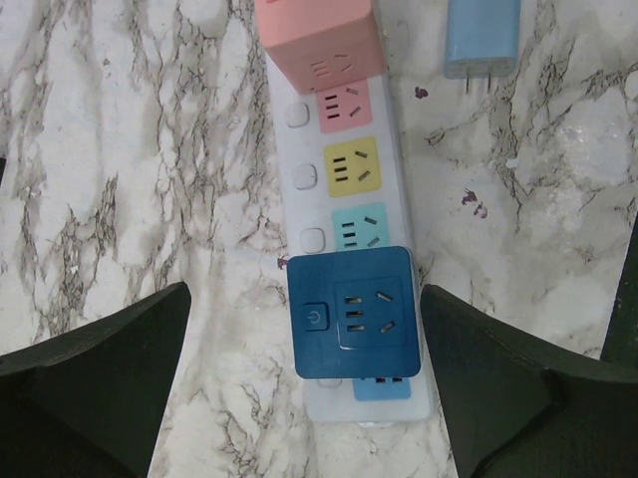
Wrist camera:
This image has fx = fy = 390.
Input: Please report the distance between the lens and the spot at pixel [433, 353].
[A] 0.428 metres [B] 0.198 metres [C] 0.291 metres [D] 0.135 metres
Output: D
Input: Can you tell how far the spot at pixel [330, 272] is from the camera?
[A] 0.100 metres [B] 0.184 metres
Output: B
Input: hey which is further back, the spot at pixel [15, 374] or the spot at pixel [183, 403]
[A] the spot at pixel [183, 403] [B] the spot at pixel [15, 374]
Output: A
